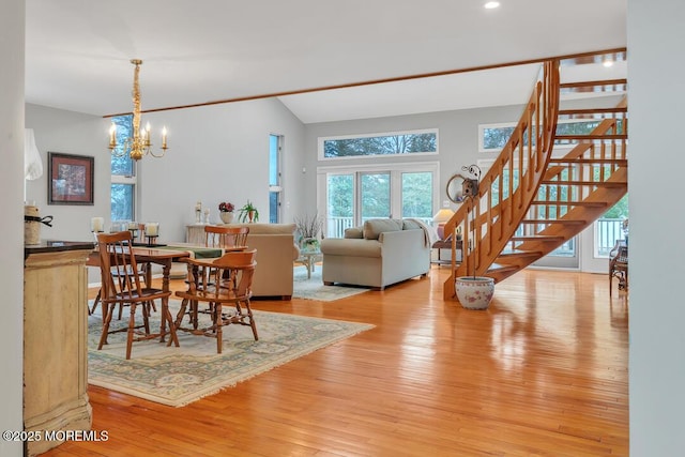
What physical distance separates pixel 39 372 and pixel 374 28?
9.98 ft

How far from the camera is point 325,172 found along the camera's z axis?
11375 mm

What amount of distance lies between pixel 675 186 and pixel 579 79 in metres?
8.29

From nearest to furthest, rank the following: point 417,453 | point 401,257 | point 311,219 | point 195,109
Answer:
point 417,453 < point 401,257 < point 195,109 < point 311,219

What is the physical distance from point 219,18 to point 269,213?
7.19 metres

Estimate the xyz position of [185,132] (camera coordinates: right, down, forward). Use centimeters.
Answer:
(-262, -161, 848)

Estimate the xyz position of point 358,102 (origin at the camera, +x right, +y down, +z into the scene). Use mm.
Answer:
(315, -2566, 10297)

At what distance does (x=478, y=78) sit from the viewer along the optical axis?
881 cm

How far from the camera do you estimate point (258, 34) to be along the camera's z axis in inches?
153

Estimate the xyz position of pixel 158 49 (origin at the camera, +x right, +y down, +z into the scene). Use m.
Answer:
(-1.53, -1.49, 4.23)

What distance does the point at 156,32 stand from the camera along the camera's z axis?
3.84 m

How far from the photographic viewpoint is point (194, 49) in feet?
13.9

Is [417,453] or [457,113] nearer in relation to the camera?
[417,453]

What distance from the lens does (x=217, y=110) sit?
9.22 meters

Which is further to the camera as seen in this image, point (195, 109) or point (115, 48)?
point (195, 109)

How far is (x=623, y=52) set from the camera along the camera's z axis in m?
4.13

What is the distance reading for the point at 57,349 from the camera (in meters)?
2.24

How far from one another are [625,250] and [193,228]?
6.15 m

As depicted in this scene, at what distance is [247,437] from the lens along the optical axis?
7.37 ft

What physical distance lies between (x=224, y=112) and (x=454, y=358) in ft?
23.6

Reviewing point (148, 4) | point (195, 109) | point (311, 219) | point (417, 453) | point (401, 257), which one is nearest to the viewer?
point (417, 453)

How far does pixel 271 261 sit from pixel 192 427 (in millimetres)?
3451

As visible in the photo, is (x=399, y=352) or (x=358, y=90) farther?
(x=358, y=90)
